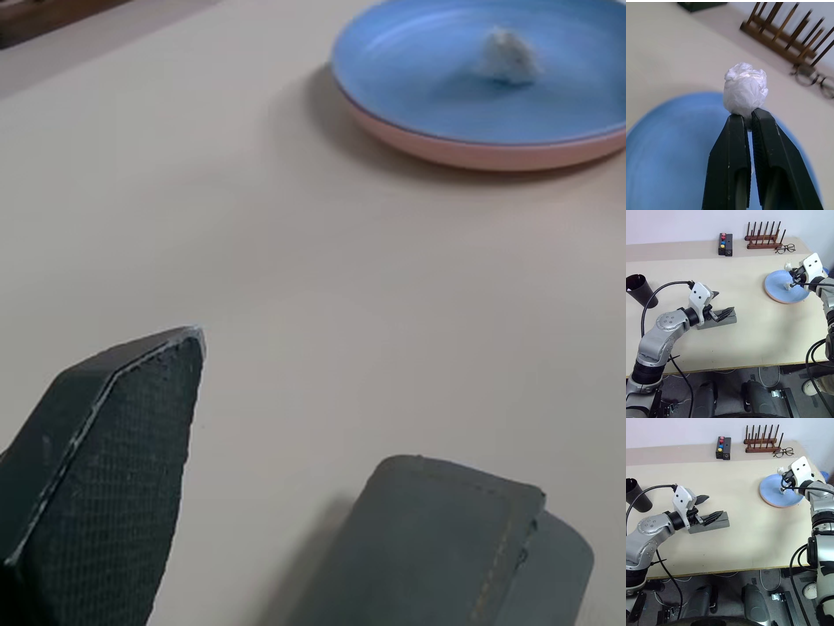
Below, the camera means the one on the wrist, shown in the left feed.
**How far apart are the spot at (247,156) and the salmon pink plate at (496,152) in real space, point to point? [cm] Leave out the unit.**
13.2

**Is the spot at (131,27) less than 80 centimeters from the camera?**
yes

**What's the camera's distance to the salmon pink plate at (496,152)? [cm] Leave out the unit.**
31.9

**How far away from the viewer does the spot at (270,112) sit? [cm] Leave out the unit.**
40.6

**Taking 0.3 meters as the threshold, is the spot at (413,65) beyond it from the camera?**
yes

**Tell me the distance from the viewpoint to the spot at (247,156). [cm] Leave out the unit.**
37.3

